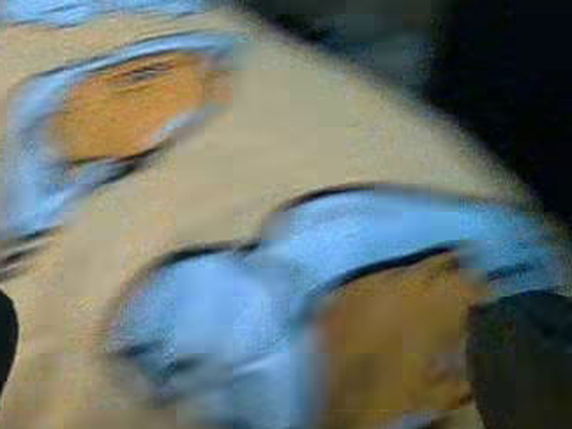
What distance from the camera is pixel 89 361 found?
32.2cm

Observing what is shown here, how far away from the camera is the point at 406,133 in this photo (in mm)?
453

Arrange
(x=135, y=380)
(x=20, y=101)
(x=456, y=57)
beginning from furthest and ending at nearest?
(x=456, y=57)
(x=20, y=101)
(x=135, y=380)

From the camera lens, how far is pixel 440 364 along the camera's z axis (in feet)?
1.32

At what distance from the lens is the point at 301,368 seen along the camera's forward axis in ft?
1.16

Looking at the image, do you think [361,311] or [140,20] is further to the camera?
[140,20]

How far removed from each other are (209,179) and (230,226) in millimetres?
38

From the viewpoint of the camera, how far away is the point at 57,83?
1.581 ft

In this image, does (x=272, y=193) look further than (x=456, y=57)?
No

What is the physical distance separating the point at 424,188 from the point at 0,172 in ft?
0.78

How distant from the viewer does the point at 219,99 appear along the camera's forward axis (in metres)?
0.47

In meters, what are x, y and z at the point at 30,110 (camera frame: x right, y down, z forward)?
(-0.163, -0.067, 0.451)

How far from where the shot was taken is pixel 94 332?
12.92 inches

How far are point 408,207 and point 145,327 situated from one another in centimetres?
16.1

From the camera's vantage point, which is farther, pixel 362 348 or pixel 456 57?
pixel 456 57

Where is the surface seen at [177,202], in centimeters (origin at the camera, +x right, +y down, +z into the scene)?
(-5.8, -0.6, 38.3)

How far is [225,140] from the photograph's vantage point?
42.7 cm

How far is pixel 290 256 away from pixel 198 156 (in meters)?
0.09

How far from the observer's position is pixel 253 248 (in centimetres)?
36.9

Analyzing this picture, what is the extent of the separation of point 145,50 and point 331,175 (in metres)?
0.20

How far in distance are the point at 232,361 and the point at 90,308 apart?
0.07 metres

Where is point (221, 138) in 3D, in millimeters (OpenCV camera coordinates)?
(-38, -44, 429)

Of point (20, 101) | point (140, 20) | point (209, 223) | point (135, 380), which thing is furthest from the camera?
point (140, 20)
